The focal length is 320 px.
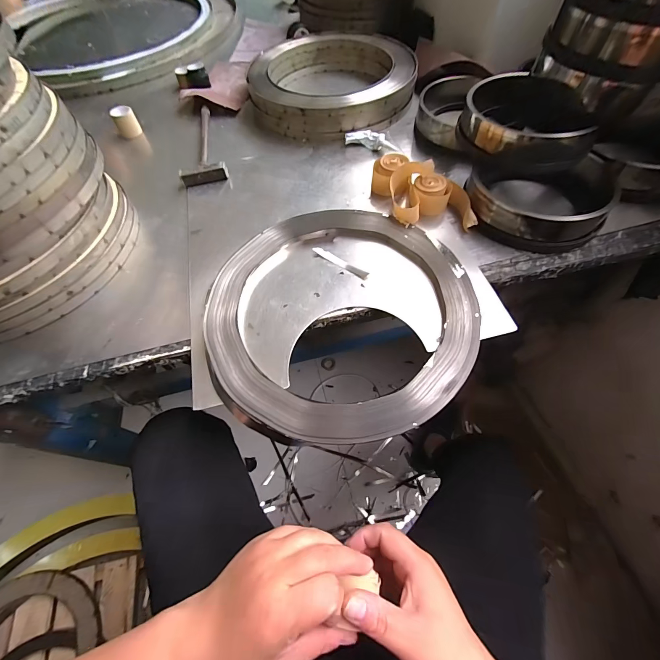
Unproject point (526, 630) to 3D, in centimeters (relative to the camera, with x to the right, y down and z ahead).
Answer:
(23.3, 35.5, 37.3)

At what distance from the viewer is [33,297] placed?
1.189 ft

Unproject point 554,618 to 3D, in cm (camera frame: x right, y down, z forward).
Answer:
(57.7, 74.3, 81.4)

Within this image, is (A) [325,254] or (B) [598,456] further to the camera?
(B) [598,456]

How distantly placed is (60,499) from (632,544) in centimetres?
169.3

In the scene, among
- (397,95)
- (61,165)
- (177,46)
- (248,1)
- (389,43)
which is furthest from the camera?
(248,1)

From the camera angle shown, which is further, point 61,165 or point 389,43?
point 389,43

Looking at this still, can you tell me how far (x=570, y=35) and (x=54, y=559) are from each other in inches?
56.25

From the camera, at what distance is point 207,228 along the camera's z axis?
18.09 inches

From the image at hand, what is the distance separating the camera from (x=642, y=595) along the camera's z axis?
0.756m

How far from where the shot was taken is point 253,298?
1.304 ft

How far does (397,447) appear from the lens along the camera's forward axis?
0.997 meters

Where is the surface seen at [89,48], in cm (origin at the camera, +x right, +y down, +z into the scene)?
(-66.1, -77.4, 86.8)

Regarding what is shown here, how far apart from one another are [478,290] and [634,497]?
2.647 feet

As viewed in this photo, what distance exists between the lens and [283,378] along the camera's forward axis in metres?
0.342

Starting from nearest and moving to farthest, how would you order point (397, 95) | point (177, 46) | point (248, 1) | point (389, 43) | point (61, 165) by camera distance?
point (61, 165) → point (397, 95) → point (389, 43) → point (177, 46) → point (248, 1)

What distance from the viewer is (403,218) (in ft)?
1.445

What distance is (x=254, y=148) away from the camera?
1.893 feet

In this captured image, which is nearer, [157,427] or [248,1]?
[157,427]

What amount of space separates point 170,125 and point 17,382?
55.4 cm

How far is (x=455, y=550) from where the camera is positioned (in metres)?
0.447

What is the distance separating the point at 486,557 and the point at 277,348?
0.405m

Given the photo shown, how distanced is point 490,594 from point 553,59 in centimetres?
69.4
